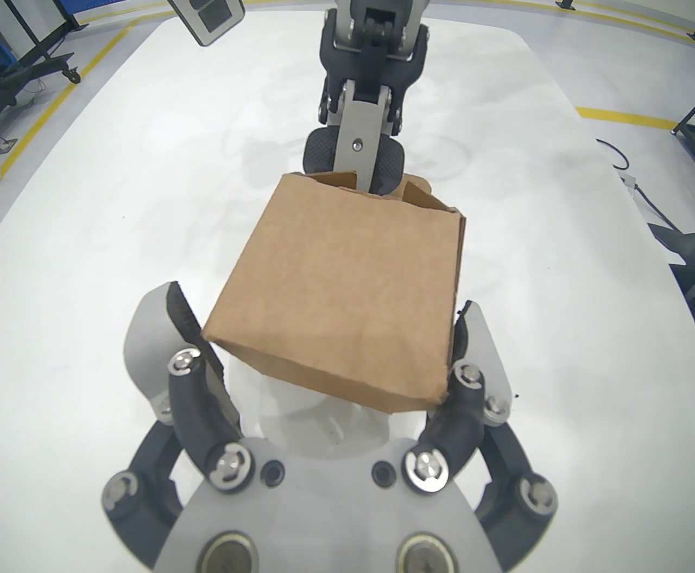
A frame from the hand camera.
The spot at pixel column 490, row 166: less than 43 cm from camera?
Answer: Yes.
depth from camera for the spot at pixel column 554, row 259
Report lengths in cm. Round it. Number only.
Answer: 19
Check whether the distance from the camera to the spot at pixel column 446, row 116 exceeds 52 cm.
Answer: No.
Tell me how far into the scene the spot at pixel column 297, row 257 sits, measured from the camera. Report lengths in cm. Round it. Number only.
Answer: 9
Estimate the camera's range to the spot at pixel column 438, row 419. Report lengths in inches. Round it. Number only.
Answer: 3
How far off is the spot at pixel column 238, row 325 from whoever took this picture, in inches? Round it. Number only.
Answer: 3
